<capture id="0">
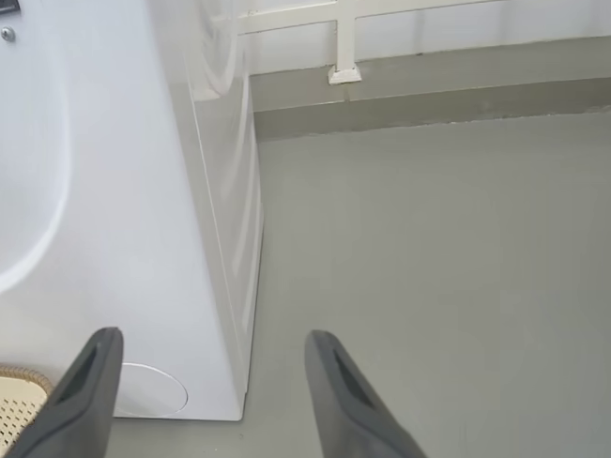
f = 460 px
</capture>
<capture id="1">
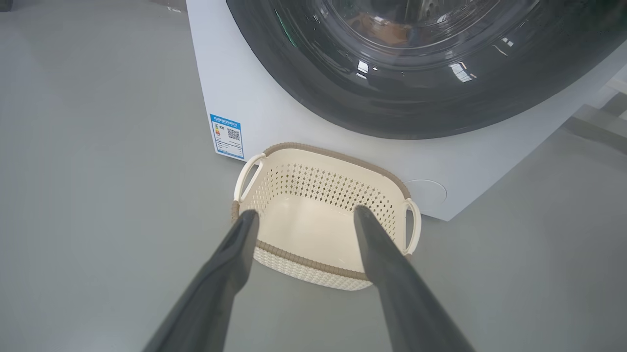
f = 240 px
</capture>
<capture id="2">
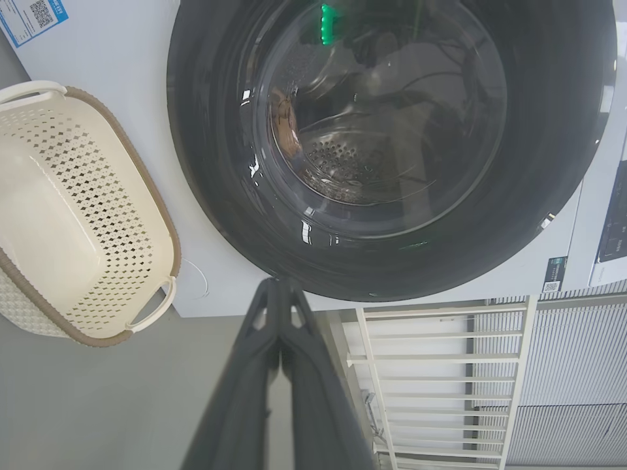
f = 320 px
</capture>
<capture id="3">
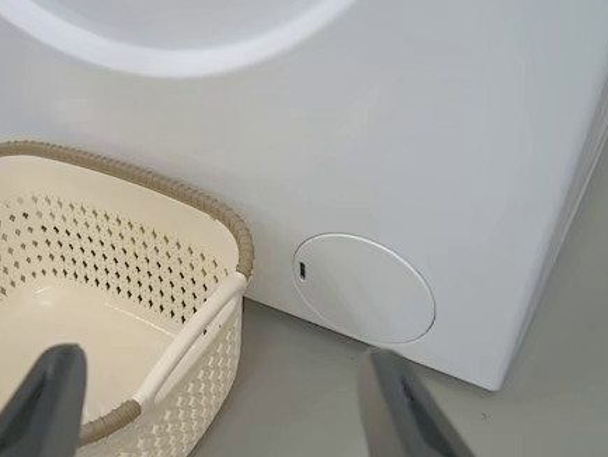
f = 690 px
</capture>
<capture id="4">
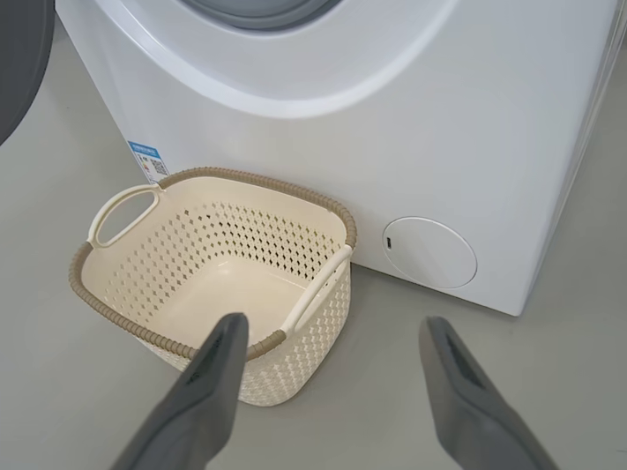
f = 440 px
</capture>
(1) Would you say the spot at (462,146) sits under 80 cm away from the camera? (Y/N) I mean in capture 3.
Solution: Y.
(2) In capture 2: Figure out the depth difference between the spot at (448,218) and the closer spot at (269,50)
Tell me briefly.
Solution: Roughly 6.7 cm.
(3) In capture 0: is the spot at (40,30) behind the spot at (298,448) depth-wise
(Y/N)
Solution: N.
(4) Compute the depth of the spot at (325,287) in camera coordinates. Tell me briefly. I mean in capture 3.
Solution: Maybe 48.9 cm.
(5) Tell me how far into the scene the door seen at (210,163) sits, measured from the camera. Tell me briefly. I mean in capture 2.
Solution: 38.1 cm or so.
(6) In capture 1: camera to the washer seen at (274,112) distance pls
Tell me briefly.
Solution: 42.5 cm.
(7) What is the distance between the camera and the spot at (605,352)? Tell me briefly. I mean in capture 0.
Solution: 57.5 cm from the camera.
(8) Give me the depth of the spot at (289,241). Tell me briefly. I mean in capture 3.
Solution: About 47.3 cm from the camera.
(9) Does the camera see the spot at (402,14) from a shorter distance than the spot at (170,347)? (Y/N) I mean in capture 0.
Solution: N.
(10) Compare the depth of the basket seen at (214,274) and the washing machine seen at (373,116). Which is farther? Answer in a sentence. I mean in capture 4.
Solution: The farther one is the basket.
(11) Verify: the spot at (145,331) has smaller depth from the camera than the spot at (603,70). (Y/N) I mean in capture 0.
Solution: Y.
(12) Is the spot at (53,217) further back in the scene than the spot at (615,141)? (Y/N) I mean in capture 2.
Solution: Y.
